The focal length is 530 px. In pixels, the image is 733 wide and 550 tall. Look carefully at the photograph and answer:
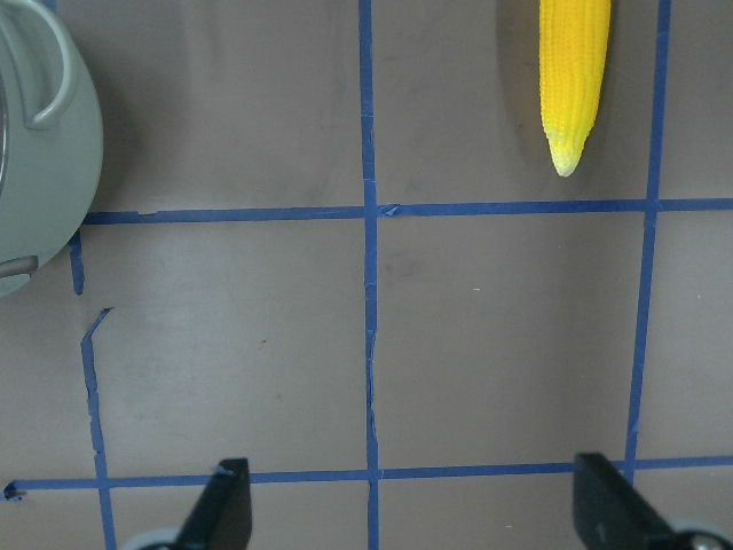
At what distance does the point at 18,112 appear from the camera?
30.6cm

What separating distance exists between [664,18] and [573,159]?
137mm

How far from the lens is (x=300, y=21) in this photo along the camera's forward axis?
0.410 meters

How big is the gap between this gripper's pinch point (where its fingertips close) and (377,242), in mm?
301

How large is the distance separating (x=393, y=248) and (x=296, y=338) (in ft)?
0.380

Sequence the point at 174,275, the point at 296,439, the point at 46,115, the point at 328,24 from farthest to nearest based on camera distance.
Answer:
1. the point at 296,439
2. the point at 174,275
3. the point at 328,24
4. the point at 46,115

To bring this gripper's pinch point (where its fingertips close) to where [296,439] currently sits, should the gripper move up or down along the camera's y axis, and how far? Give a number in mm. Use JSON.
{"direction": "down", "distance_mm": 90}

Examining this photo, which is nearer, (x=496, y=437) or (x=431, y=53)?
(x=431, y=53)

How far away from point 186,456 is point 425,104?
0.373 metres

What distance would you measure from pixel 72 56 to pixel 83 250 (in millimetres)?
178

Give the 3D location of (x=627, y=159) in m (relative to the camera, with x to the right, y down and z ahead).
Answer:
(0.215, -0.097, 0.440)

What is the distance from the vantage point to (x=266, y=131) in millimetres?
427

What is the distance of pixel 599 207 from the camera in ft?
1.469

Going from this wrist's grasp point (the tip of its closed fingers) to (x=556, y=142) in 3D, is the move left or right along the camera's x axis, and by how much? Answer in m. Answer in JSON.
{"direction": "right", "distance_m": 0.132}

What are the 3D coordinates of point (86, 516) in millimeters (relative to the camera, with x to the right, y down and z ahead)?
(-262, 223, 493)

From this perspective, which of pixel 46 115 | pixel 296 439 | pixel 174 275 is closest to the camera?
pixel 46 115

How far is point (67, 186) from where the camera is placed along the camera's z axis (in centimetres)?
37.2

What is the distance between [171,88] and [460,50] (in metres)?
0.230

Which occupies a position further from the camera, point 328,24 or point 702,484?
point 702,484

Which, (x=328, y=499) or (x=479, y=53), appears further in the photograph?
(x=328, y=499)

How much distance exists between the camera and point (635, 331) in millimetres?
472

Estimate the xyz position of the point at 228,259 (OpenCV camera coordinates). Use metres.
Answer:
(-0.117, -0.015, 0.448)

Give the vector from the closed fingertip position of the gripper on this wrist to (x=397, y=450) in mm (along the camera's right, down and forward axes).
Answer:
(15, 102, 329)

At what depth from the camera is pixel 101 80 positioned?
1.360 feet

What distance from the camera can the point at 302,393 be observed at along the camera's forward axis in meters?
0.475

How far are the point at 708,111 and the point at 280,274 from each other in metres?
0.378

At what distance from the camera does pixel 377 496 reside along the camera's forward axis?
49.8cm
